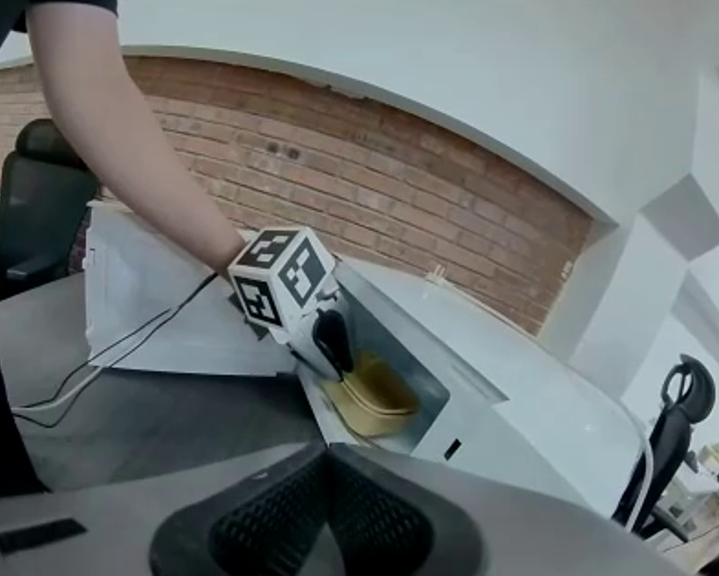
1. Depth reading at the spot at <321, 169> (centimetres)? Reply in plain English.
82.7 cm or so.
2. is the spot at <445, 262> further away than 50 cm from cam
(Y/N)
Y.
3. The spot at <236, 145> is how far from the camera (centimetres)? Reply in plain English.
I'd estimate 79.5 cm.
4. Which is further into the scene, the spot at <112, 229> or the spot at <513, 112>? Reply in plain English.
I'd go with the spot at <513, 112>.
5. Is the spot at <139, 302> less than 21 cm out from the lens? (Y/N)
N.
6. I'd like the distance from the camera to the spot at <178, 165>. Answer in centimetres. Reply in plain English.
Estimated at 23.8 cm.
